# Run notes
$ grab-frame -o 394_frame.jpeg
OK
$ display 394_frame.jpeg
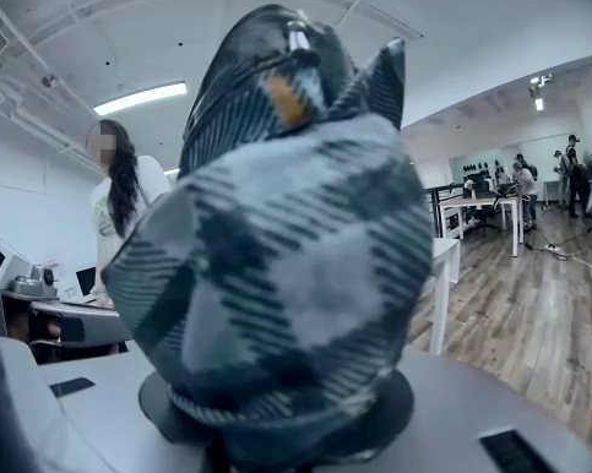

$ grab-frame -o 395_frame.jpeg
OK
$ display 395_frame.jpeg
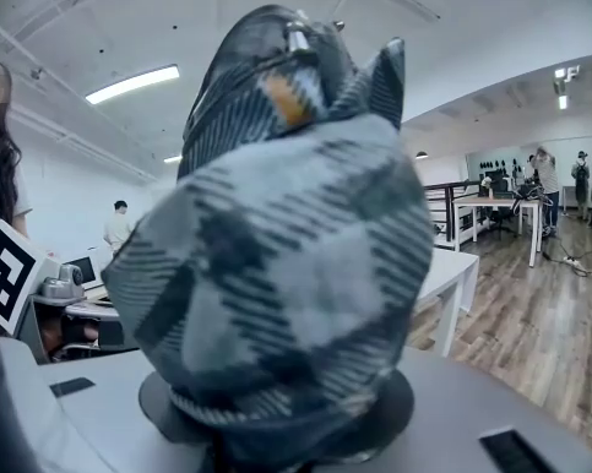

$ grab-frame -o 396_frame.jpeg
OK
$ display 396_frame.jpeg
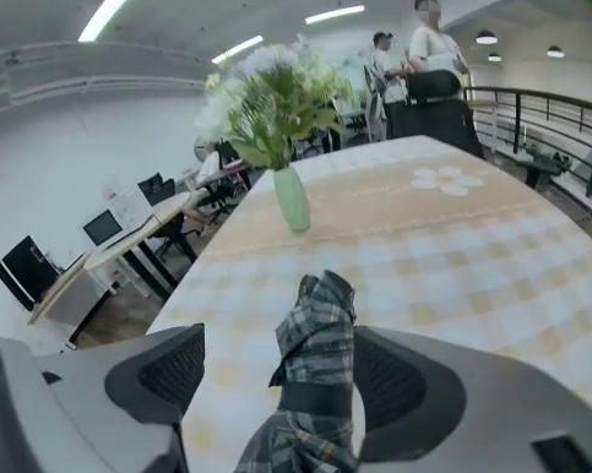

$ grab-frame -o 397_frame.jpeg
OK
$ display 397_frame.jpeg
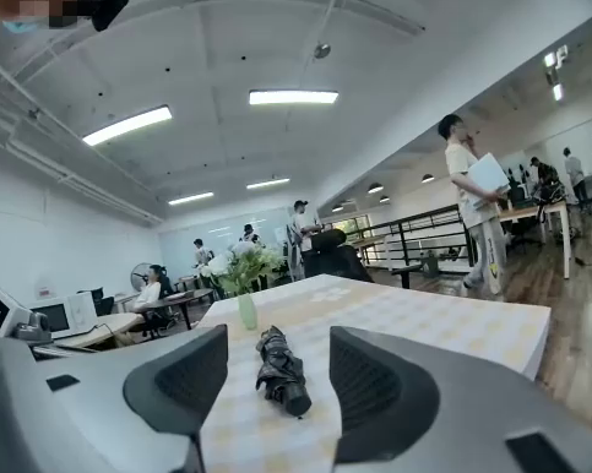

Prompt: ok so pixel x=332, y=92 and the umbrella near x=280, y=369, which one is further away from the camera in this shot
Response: pixel x=332, y=92

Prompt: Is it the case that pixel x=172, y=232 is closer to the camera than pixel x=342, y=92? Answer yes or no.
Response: no

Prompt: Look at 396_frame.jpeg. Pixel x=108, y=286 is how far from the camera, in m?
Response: approx. 1.73 m

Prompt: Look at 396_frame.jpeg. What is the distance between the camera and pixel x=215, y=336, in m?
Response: approx. 0.26 m

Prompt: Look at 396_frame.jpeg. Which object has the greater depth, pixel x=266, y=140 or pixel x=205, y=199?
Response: pixel x=205, y=199

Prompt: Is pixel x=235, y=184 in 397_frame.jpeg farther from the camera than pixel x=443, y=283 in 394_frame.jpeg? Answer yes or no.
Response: yes

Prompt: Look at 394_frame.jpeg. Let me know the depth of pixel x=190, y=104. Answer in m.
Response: approx. 3.25 m

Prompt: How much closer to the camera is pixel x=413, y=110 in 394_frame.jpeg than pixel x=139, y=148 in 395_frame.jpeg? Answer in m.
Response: 1.17 m

